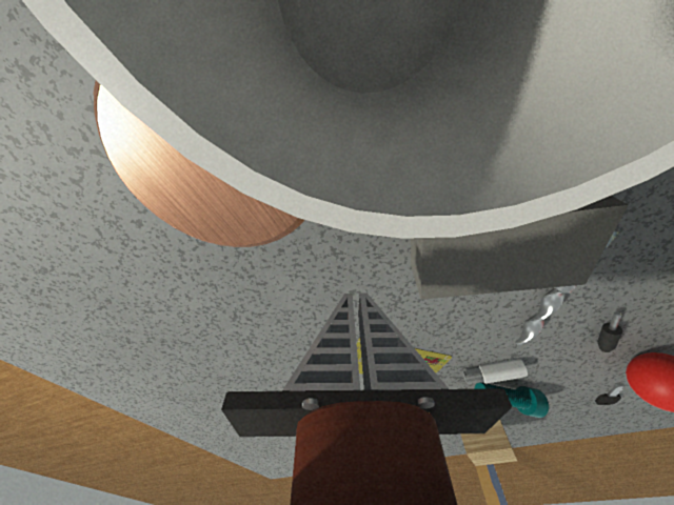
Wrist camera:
[INFO] shallower of the block at 517,254 and the cube at 489,446: The block
[INFO] distance from camera to the spot at pixel 632,429: 319 mm
[INFO] camera depth of the plug at 496,371: 232 mm
[INFO] distance camera to the key at 610,396: 266 mm
[INFO] the bolt at 523,399 camera distance: 248 mm
[INFO] the ball at 653,379 depth from viewpoint: 204 mm
[INFO] closer one (the spot at pixel 54,400, the spot at pixel 158,349): The spot at pixel 158,349
